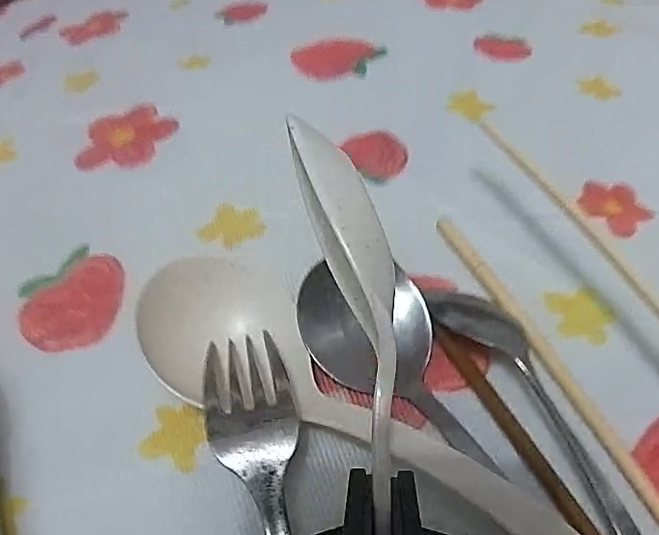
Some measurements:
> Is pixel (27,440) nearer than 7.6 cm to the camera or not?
No
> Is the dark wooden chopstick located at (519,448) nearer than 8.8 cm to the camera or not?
No
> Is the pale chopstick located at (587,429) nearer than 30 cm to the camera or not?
Yes
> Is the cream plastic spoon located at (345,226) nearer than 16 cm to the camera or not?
Yes
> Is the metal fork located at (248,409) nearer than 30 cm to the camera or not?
Yes
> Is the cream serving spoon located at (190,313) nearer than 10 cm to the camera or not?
No
